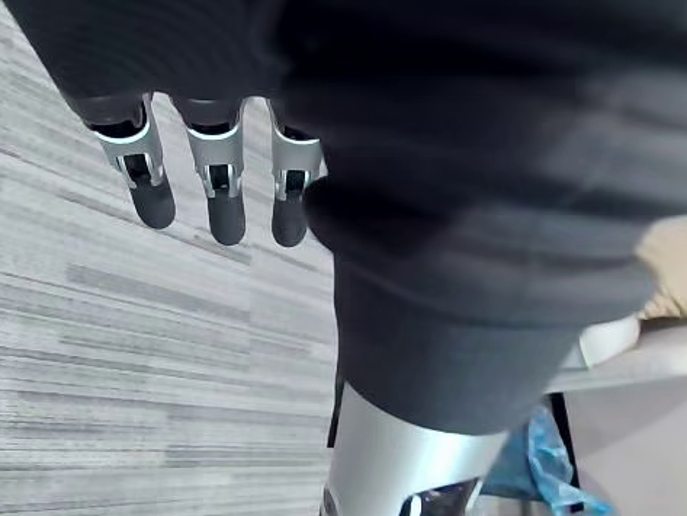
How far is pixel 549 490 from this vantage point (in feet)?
3.310

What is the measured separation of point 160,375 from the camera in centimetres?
64.9

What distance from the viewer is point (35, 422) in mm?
510

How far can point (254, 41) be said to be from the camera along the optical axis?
0.219 ft

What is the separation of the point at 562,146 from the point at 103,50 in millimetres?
75

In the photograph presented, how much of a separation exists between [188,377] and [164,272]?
17.6cm

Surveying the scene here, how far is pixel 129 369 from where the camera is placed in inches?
24.25

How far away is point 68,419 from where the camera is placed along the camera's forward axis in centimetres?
53.9

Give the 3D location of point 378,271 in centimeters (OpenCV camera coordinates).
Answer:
(0.5, 0.2, 6.6)

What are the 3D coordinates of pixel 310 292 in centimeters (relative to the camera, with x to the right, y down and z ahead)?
(-7.5, 7.6, 93.5)

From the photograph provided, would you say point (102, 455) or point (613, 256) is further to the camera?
point (102, 455)

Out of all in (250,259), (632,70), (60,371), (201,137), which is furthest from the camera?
(250,259)

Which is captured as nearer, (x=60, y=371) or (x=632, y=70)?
(x=632, y=70)

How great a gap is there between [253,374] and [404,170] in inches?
30.21

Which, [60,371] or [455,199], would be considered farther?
[60,371]

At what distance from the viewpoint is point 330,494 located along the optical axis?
0.327ft

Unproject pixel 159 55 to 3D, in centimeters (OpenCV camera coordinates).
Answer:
(-3.2, -3.5, 7.7)

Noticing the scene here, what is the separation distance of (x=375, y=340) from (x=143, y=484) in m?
0.666

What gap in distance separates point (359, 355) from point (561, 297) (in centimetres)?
3.4

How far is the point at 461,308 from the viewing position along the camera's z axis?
0.066 metres

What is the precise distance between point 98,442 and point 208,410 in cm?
17.5

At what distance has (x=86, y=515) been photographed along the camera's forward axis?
0.521 meters

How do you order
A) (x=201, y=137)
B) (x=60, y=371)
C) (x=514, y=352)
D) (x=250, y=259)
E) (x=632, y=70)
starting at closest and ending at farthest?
(x=632, y=70) < (x=514, y=352) < (x=201, y=137) < (x=60, y=371) < (x=250, y=259)
